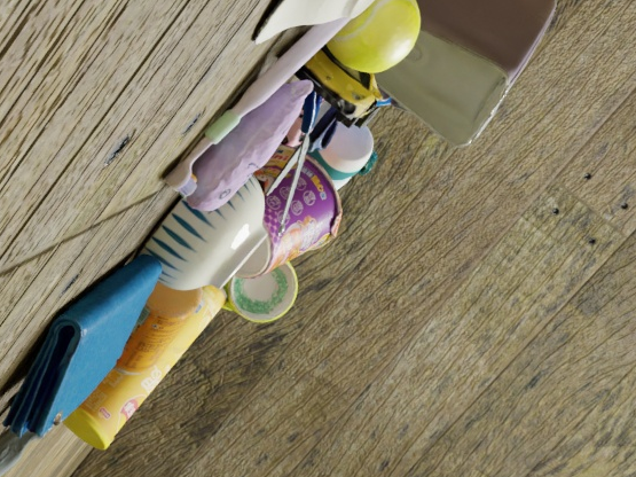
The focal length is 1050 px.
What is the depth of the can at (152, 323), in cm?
94.5
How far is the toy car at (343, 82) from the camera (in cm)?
75.6
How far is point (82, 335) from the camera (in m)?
0.723
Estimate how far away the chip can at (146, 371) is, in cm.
112.0
